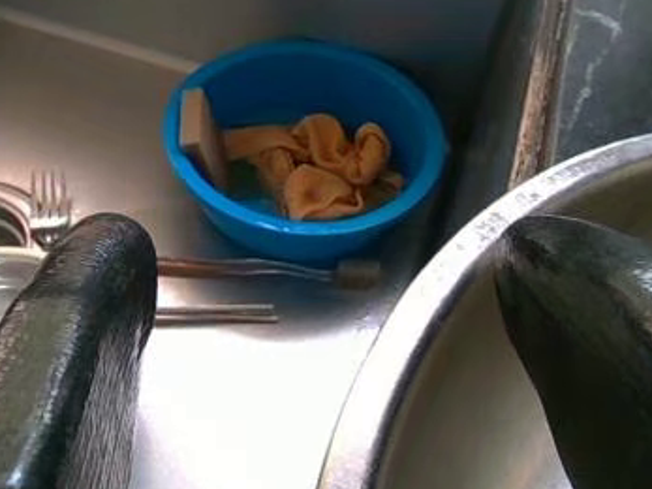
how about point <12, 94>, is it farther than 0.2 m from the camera yes
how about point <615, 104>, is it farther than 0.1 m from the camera yes
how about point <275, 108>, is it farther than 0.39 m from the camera yes
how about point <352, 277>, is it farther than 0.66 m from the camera no
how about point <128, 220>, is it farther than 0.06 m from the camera yes
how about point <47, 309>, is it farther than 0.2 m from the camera no
